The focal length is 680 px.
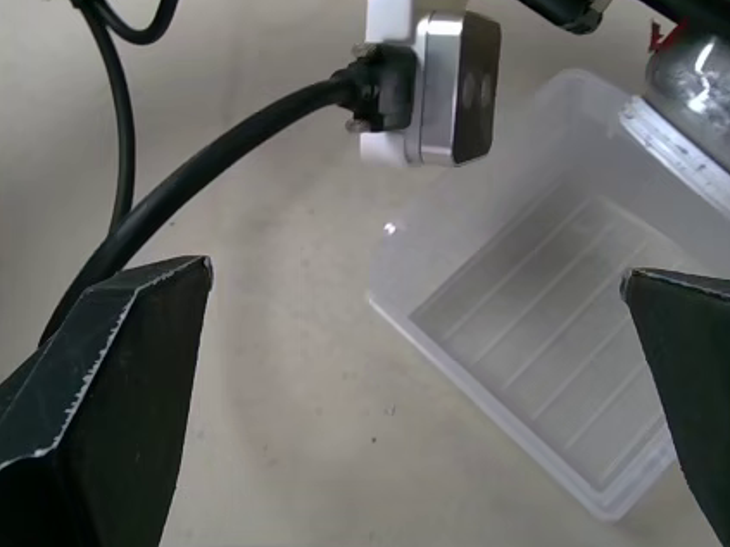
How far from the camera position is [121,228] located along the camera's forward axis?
0.135m

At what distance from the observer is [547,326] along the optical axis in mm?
240

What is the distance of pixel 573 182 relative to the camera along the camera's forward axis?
0.266m

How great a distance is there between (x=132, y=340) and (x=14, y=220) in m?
0.262

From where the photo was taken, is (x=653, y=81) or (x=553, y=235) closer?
(x=653, y=81)

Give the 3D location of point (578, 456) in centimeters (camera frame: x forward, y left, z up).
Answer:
(21.6, -6.7, -5.7)

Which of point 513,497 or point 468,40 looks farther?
point 513,497

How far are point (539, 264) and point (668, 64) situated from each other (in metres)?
0.117

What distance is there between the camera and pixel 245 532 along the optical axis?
0.223m

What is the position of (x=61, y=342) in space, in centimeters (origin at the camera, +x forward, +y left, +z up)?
(6.8, 3.0, -0.7)

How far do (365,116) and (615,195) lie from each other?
14.4cm

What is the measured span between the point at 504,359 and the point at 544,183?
7.6 centimetres

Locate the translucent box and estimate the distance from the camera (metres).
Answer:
[601, 335], 0.236 metres

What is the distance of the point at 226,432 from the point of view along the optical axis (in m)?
0.240

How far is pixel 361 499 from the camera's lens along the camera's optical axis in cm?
22.3

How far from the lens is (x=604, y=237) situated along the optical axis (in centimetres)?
25.4

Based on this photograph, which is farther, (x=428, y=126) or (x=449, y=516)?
(x=449, y=516)

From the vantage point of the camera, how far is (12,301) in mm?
279
